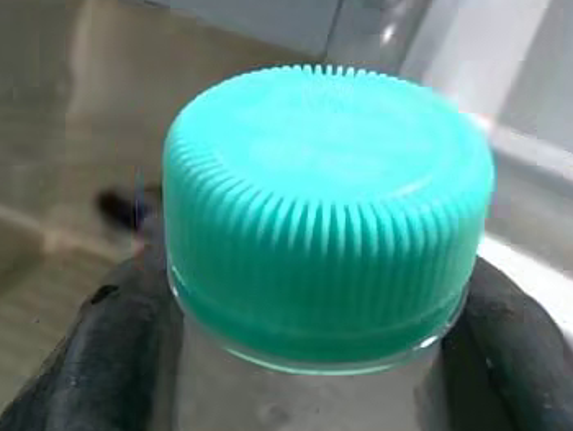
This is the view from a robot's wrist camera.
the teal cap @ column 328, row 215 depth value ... 0.06 meters.
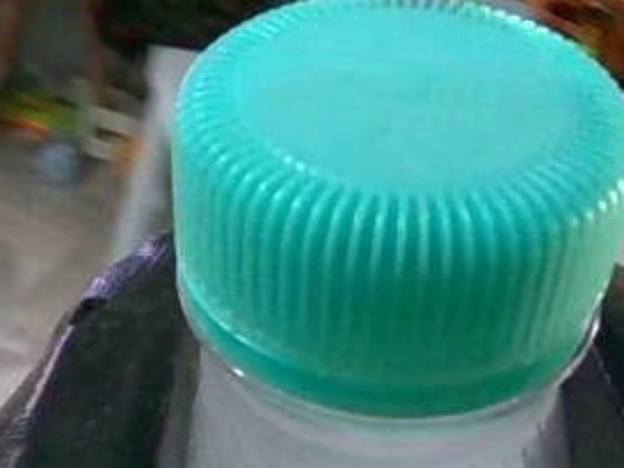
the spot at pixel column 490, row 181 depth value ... 0.06 meters.
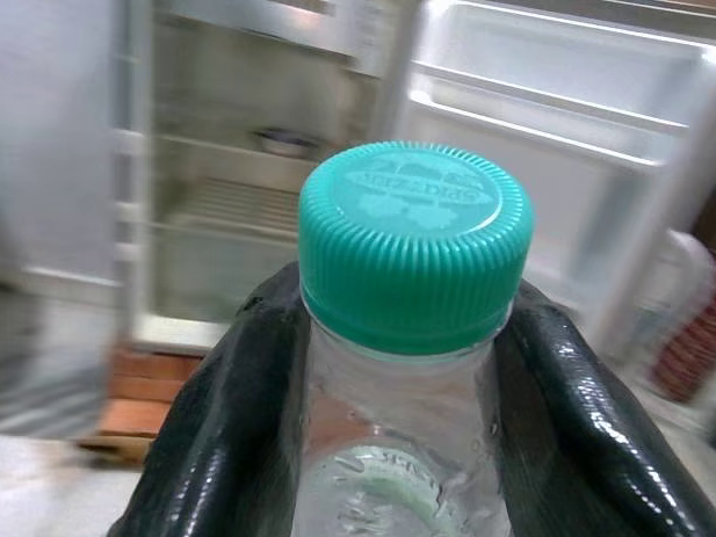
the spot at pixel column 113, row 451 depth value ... 0.94 meters.
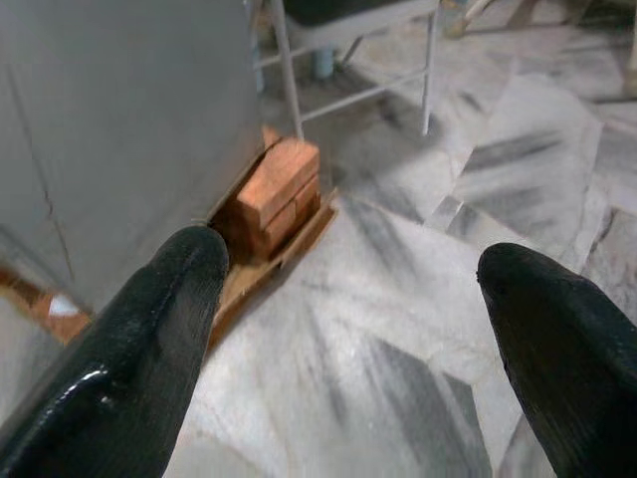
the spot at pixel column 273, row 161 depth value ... 0.83 meters.
